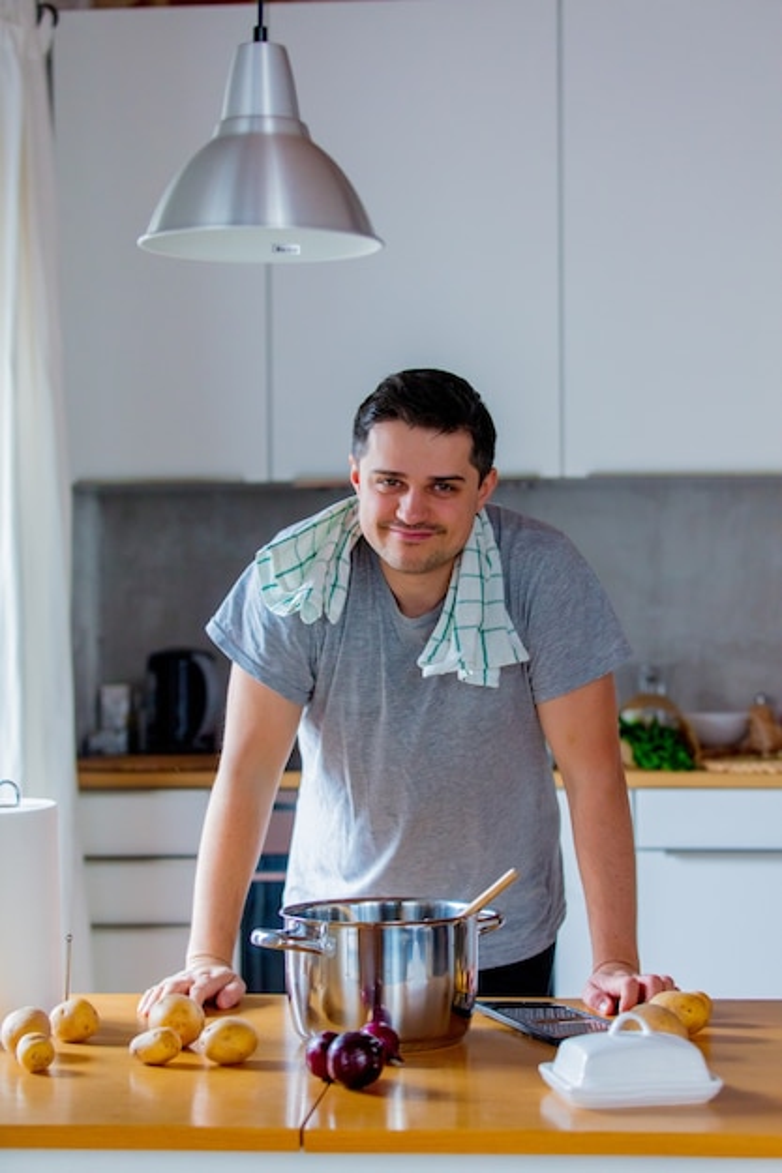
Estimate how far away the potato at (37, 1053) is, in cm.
268.1
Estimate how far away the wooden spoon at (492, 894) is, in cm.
275.6
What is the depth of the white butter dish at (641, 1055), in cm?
255.1
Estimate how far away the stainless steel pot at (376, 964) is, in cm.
271.2
